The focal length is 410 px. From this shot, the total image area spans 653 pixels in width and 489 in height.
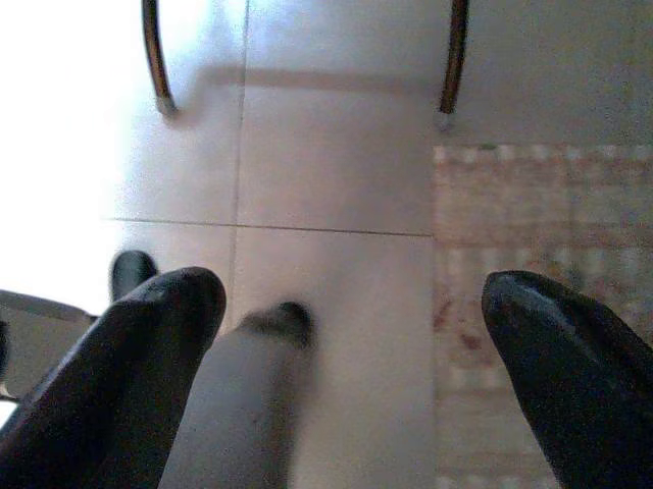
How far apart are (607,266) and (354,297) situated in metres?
0.38

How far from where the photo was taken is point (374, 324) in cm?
60.9

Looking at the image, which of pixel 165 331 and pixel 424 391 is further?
pixel 424 391

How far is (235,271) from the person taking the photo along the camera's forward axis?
0.61 m

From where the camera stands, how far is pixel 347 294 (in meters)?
0.61

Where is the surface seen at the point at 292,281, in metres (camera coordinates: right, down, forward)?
(-0.053, 0.060, 0.611)

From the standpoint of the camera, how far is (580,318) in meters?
0.07

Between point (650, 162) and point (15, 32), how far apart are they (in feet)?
3.18

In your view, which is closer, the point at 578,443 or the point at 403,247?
the point at 578,443

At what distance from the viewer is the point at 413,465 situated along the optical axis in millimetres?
607

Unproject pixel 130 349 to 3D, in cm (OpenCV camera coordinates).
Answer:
(-3.1, 1.7, 6.4)

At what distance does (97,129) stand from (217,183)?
0.20 meters

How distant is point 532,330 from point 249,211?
55.8cm

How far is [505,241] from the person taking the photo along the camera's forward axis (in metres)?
0.61

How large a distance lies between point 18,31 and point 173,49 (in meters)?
0.23

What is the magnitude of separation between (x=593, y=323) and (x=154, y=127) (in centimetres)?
65.0

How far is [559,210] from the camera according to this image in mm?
611

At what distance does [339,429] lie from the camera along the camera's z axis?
0.61 m

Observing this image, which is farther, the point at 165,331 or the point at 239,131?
the point at 239,131

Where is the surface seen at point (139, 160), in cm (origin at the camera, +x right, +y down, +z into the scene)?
(-28.3, -12.1, 61.4)

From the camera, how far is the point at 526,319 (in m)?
0.08
